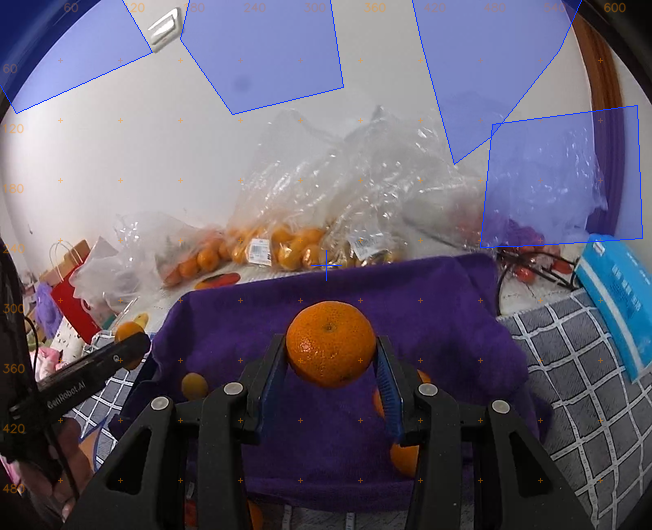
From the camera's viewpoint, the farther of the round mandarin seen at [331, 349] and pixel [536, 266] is pixel [536, 266].
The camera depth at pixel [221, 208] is 17.1 in.
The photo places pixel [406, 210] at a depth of 10.1 in.
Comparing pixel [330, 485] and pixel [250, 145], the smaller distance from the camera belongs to pixel [330, 485].
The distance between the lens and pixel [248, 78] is 11.4 in.
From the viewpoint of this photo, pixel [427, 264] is 9.5 in away.
